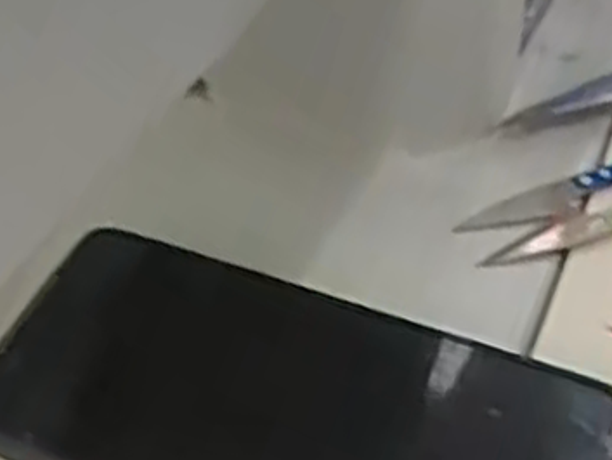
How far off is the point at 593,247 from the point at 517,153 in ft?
0.16

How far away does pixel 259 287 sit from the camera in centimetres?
33.4

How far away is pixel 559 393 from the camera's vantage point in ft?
0.99

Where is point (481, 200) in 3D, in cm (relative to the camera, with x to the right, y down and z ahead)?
(5.6, -0.9, 36.8)

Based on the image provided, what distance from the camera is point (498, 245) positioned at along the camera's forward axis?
356mm

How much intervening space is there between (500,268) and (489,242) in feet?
0.03

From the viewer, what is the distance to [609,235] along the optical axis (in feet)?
1.17

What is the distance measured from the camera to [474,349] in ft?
1.02

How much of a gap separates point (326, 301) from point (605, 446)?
0.281 feet

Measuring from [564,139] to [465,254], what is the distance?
0.07 metres

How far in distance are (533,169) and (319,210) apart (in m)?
0.08

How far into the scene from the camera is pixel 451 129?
14.86 inches

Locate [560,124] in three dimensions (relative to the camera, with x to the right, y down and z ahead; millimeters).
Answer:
(87, -36, 392)

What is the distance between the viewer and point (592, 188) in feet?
1.20

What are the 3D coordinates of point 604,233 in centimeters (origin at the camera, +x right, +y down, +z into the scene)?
(9.2, 0.1, 35.5)

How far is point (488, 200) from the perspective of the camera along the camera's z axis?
36.9 centimetres

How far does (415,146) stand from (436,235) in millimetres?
34

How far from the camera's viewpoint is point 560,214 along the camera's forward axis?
1.186 ft
